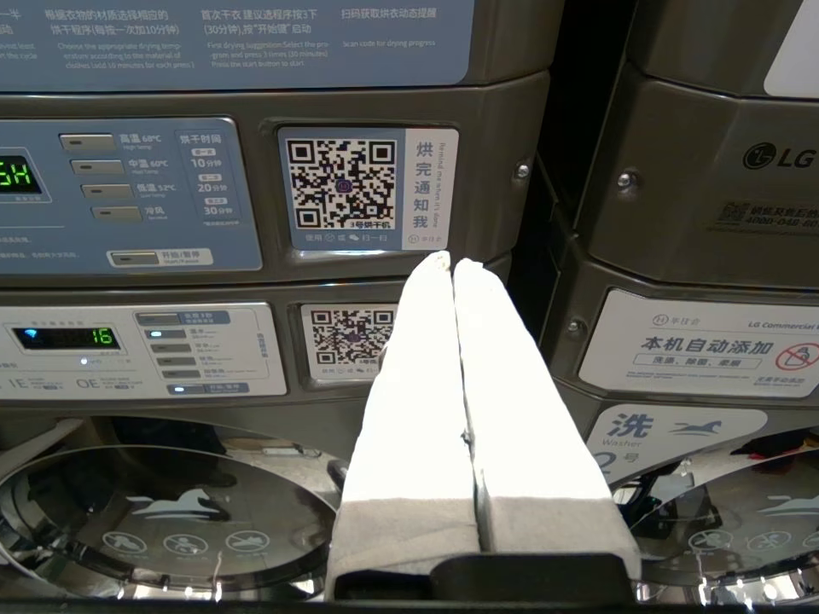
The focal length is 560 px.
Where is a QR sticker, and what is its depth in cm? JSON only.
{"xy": [341, 169], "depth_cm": 32.1}
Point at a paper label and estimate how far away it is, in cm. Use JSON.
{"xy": [644, 436], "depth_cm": 51.7}
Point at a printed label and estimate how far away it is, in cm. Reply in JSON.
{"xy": [670, 346], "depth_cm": 43.1}
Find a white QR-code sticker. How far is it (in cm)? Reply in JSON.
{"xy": [349, 329], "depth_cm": 41.9}
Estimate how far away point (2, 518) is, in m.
0.646
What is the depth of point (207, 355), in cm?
41.9
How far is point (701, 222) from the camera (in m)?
0.348
